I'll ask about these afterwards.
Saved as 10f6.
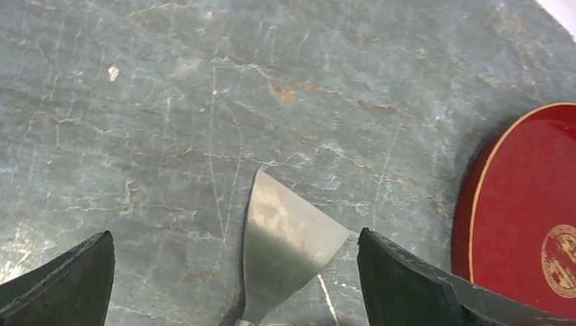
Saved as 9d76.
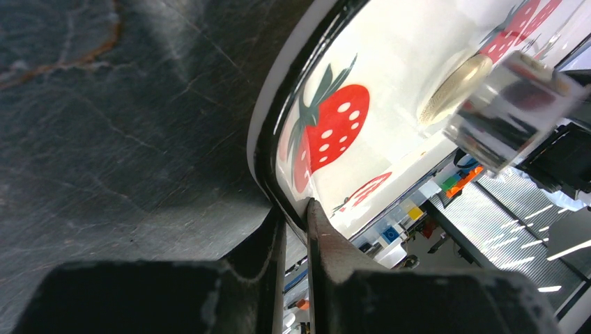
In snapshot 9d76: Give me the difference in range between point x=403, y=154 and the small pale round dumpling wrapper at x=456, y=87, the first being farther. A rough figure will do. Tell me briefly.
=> by 6 cm
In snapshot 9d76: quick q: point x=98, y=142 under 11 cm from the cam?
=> yes
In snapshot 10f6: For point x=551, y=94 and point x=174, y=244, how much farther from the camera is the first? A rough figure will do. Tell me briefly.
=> 20 cm more distance.
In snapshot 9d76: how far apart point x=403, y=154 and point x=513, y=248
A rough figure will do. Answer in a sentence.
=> It comes to 439 cm.
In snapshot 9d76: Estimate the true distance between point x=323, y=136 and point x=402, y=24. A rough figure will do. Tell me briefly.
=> About 4 cm, straight-line.
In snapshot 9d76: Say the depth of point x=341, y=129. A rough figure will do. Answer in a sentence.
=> It's roughly 12 cm from the lens.
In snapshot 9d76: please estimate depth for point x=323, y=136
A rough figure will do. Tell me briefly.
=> Roughly 11 cm.
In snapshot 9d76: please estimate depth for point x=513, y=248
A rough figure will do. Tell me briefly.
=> 367 cm or so.
